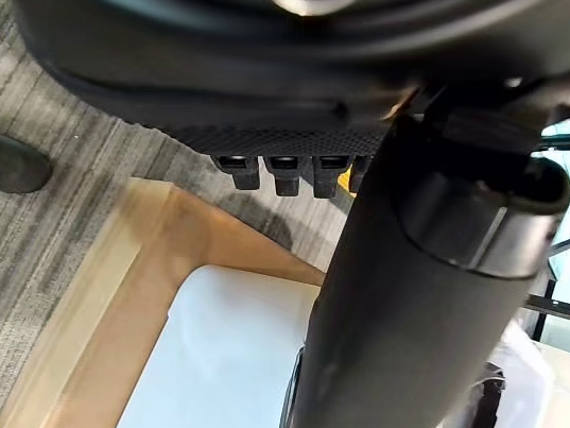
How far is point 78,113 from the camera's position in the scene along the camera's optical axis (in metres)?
0.481

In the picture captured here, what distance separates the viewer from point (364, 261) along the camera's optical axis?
0.220 feet

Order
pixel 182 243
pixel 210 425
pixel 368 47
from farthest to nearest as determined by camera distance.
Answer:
pixel 182 243 > pixel 210 425 > pixel 368 47

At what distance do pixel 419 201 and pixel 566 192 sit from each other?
0.091 feet

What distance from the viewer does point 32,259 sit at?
1.535 feet

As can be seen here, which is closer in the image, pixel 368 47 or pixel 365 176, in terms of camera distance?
pixel 368 47

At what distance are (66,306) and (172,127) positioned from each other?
1.577ft

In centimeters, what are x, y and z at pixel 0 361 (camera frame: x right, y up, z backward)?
(-38.2, -19.9, -45.5)

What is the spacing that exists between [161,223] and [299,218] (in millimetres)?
406

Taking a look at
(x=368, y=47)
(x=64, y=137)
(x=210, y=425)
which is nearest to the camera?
(x=368, y=47)

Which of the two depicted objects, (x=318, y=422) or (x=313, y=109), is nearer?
(x=313, y=109)

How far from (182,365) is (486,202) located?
0.350 metres

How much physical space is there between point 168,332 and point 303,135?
35.8 centimetres

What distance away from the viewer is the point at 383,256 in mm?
64

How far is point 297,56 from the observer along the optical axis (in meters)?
0.050

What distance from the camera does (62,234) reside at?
0.483 m

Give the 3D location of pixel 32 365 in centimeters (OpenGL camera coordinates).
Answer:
(-32.9, -19.9, -44.1)

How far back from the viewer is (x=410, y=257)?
0.199 feet

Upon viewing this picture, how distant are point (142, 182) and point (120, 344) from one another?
20.5 cm

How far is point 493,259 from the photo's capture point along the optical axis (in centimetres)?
5.7

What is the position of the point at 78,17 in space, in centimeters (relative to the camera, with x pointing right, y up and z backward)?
(-3.0, 2.9, -5.0)

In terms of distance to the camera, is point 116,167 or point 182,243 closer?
point 182,243

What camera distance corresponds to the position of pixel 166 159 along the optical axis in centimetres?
54.6
